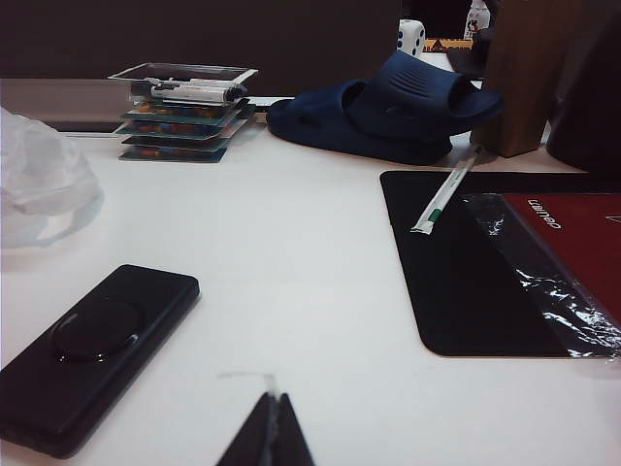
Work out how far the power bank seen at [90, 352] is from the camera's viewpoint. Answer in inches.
10.4in
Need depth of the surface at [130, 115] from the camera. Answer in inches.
22.9in
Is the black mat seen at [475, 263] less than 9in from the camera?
no
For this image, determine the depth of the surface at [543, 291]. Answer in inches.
13.4in
